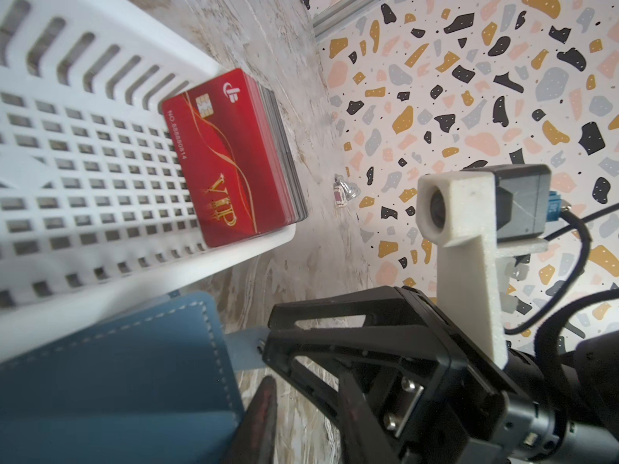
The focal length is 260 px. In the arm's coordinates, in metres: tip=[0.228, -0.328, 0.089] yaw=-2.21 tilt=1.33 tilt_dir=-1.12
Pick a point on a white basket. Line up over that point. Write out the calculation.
White basket: pixel (70, 236)
Where the gripper would land: (163, 403)
Gap right in the image ≈ -0.062 m
Gap up in the image ≈ 0.051 m
Image right, in the arm's axes = (cos(yaw), sin(yaw)) = (cos(-2.21), sin(-2.21)) = (-0.597, -0.803)
Image up, in the arm's axes = (-sin(yaw), cos(yaw)) = (0.803, -0.597)
Move = gap right × image right + gap up × image up = -0.062 × (-0.597, -0.803) + 0.051 × (0.803, -0.597) = (0.078, 0.019) m
Target = tip + move = (0.228, -0.328) + (0.078, 0.019) = (0.306, -0.309) m
Distance to move = √(0.078² + 0.019²) = 0.080 m
Lined up before moving (within 0.02 m)? 0.080 ≥ 0.02, so no
